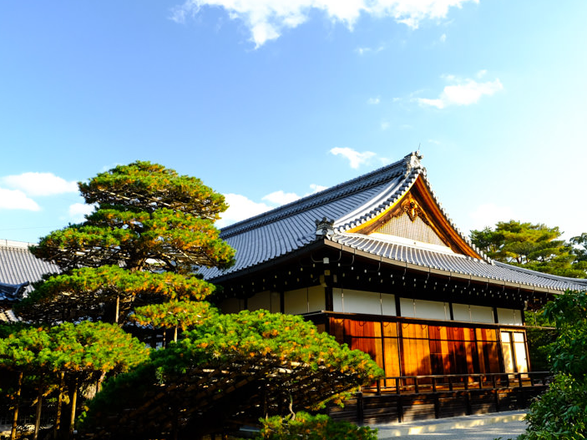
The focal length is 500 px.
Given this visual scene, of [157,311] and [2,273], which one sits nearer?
[157,311]

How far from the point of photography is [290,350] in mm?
5844

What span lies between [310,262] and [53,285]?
5.43 m

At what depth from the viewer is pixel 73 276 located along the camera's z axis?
8348 mm

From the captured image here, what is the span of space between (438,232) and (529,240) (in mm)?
23356

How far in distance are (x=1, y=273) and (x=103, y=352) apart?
47.8 ft

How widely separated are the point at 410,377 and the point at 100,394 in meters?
8.26

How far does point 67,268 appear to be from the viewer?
10068 millimetres

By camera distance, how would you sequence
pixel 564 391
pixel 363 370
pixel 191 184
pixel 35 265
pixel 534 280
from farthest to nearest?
pixel 35 265
pixel 534 280
pixel 191 184
pixel 363 370
pixel 564 391

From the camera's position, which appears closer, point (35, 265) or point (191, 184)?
point (191, 184)

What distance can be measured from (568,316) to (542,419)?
1.11 m

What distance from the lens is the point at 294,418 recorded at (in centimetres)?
663

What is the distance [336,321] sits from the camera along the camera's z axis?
1223 cm

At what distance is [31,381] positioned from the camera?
8068 millimetres

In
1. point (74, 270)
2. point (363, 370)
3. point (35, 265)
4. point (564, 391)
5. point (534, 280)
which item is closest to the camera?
point (564, 391)

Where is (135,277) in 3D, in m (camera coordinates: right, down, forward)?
(-2.72, 0.99, 8.75)

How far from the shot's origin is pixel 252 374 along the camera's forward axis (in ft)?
20.8

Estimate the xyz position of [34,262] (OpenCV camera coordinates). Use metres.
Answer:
(-11.01, 1.81, 21.68)

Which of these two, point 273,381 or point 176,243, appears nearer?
point 273,381

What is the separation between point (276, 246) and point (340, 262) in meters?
4.08

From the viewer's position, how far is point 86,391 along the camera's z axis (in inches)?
400

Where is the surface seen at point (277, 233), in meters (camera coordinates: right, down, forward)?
(-0.58, 0.49, 18.55)

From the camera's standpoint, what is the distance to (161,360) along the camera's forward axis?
6.11 m
